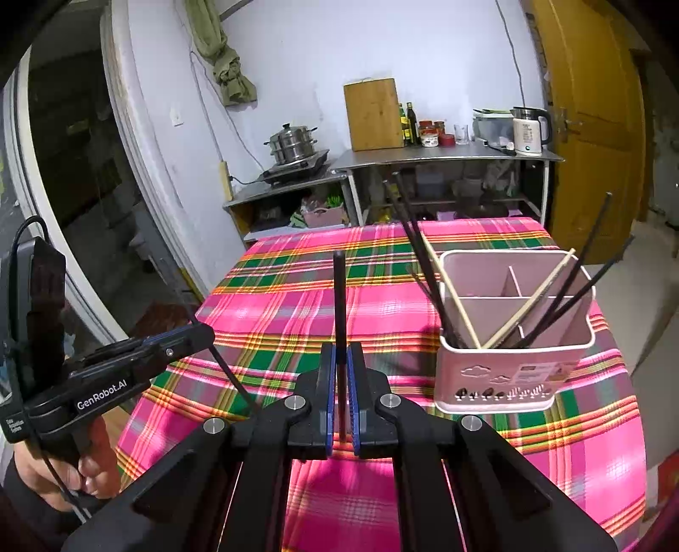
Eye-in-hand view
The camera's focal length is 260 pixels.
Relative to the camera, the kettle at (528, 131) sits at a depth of 31.0 inches.
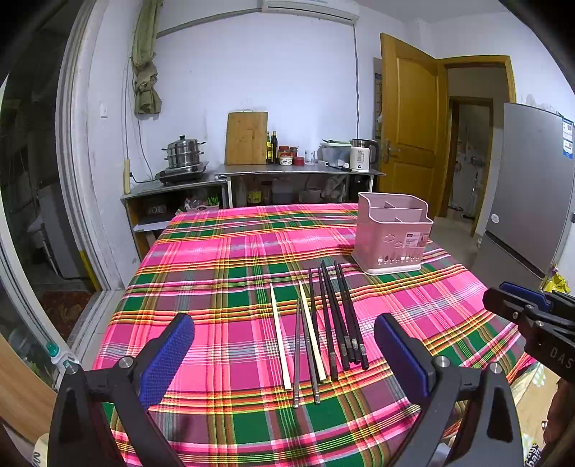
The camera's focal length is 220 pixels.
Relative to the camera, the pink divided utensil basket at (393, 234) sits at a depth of 14.6 inches.
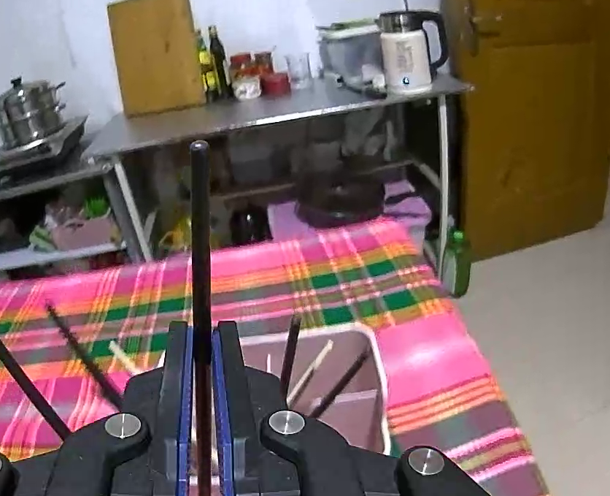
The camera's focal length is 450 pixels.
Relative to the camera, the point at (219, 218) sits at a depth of 68.7 inches.
